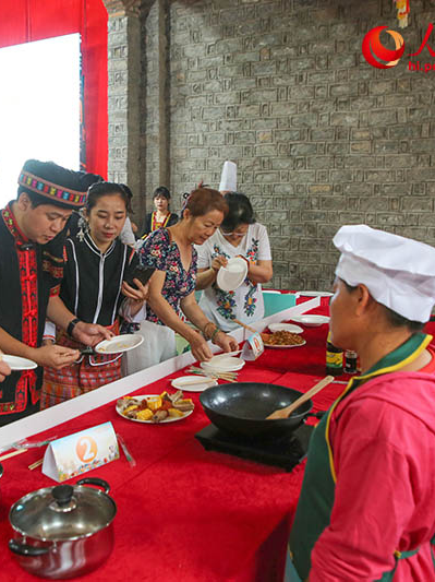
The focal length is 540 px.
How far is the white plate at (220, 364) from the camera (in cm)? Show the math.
Edges: (200, 364), (245, 362)
True size across the line of sight ≈ 19.5 cm
Size in the image = √((245 − 200)² + (364 − 362)²) = 45 px
Depth = focal length × true size ÷ size in the image = 540 × 19.5 ÷ 45 = 234.0 cm
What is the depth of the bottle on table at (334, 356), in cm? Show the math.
Edges: (331, 333), (331, 375)
True size across the line of sight ≈ 18.2 cm
Size in the image = 375 − 333 = 42 px
Depth = focal length × true size ÷ size in the image = 540 × 18.2 ÷ 42 = 234.0 cm
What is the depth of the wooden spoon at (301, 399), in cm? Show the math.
Edges: (271, 420), (334, 377)
True size across the line of sight ≈ 21.5 cm
Size in the image = √((334 − 271)² + (420 − 377)²) = 76 px
Depth = focal length × true size ÷ size in the image = 540 × 21.5 ÷ 76 = 152.8 cm
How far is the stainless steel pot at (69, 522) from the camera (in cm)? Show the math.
Edges: (8, 516), (115, 516)
True size across the line of sight ≈ 21.2 cm
Size in the image = 115 − 8 = 107 px
Depth = focal length × true size ÷ size in the image = 540 × 21.2 ÷ 107 = 107.0 cm
